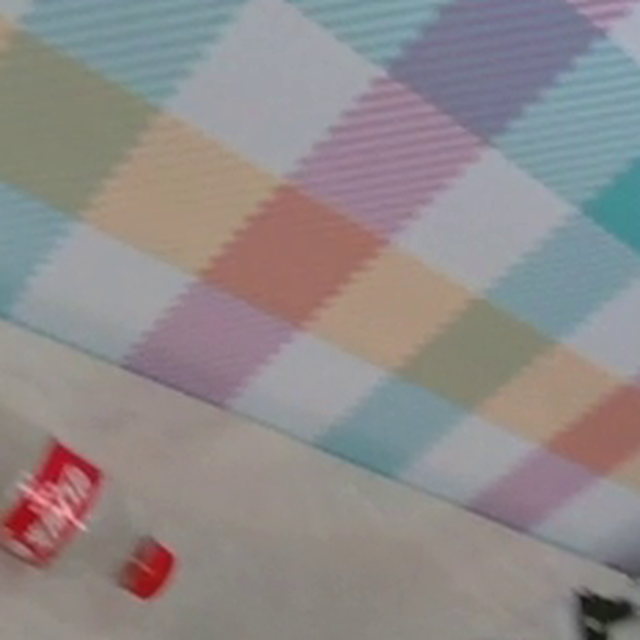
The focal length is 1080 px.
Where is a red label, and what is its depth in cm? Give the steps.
Position in the image: (50, 509)
Edges: (17, 557), (85, 460)
Size in pixels = sqrt((85 - 17)^2 + (557 - 460)^2) = 118 px
Actual size ≈ 5.9 cm
Distance from the camera = focal length * actual size / size in pixels = 1080 * 5.9 / 118 = 54.0 cm
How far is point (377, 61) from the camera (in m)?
0.584
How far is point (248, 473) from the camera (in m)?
0.740
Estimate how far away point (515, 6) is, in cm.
57.0
